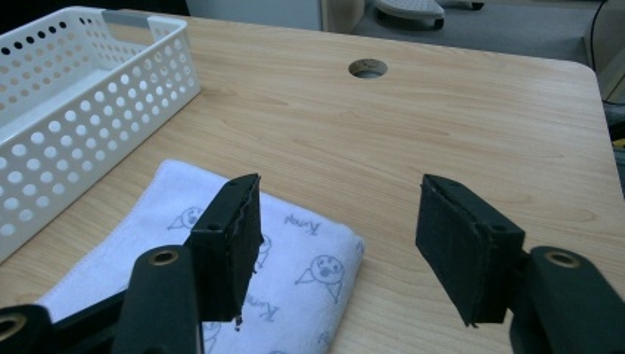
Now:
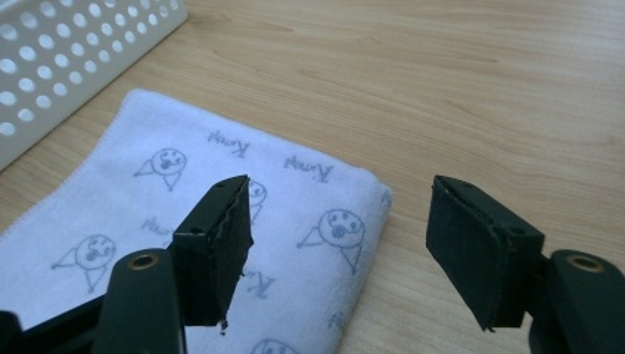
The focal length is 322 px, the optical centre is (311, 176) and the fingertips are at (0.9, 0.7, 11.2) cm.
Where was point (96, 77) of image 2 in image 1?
[127, 144]
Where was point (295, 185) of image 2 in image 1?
[293, 237]
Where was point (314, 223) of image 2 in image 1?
[307, 266]
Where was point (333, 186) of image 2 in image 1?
[321, 238]
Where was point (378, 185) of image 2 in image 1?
[353, 236]
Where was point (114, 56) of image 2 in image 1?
[142, 126]
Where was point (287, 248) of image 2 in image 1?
[288, 284]
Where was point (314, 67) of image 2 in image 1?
[306, 136]
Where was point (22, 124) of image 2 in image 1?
[70, 184]
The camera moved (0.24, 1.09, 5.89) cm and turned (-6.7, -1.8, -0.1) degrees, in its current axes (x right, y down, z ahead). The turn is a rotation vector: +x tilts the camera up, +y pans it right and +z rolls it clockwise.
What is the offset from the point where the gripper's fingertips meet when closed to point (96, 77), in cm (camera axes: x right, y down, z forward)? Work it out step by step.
In image 1: (127, 144)
Lens distortion: small
With the camera's turn undone = (127, 144) rotated by (6.7, 1.8, 0.1) degrees = (137, 106)
Shift in x = 137 - 96 = 41 px
Pixels from centre = 137 - 311 = -174 px
Depth = (focal length * move right - pixels from centre * move ahead) / shift = (322 * 0.24 - (-174) * 5.89) / 41 = (77.28 - (-1024.86)) / 41 = 1102.14 / 41 = 26.9 cm
Right of the camera ≈ -18.3 cm
Down from the camera ≈ -8.4 cm
Offset = (right, down, depth) - fingertips = (-18.3, -8.4, 26.9) - (0.9, 0.7, 11.2) = (-19.2, -9.1, 15.7) cm
If I closed now, would that point be between the fingertips? no
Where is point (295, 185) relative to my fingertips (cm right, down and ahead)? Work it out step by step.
In image 1: (293, 237)
Lens distortion: small
With the camera's turn undone = (293, 237) rotated by (6.7, 1.8, 0.1) degrees = (303, 199)
Shift in y = 199 - 185 = 14 px
Pixels from centre = 199 - 176 = 23 px
Depth = (focal length * move down - pixels from centre * move ahead) / shift = (322 * 1.09 - 23 * 5.89) / 14 = (350.98 - 135.47) / 14 = 215.51 / 14 = 15.4 cm
Right of the camera = (x - centre x) * depth / focal length = (295 - 311) * 15.4 / 322 = -0.8 cm
Down from the camera = (y - centre y) * depth / focal length = (185 - 176) * 15.4 / 322 = 0.4 cm
Offset = (right, down, depth) - fingertips = (-0.8, 0.4, 15.4) - (0.9, 0.7, 11.2) = (-1.7, -0.3, 4.2) cm
If I closed now, would that point be between the fingertips? no
